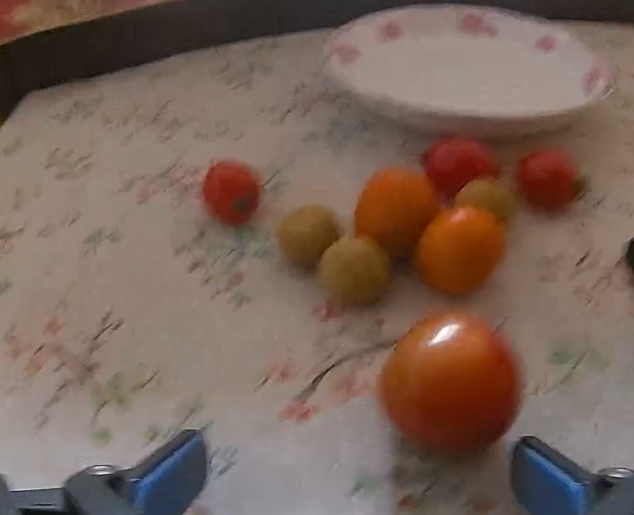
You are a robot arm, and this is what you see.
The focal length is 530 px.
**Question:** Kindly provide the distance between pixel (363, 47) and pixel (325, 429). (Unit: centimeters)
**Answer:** 27.5

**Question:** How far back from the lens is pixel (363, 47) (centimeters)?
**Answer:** 35.0

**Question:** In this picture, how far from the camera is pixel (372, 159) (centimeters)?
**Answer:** 28.1

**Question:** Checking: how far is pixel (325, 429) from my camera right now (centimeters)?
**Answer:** 16.7

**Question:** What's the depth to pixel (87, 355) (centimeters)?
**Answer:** 19.8

